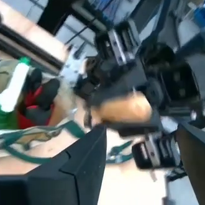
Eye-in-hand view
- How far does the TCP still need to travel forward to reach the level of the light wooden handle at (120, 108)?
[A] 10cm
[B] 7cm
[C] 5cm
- B
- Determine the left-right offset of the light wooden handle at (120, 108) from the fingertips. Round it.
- left 1cm
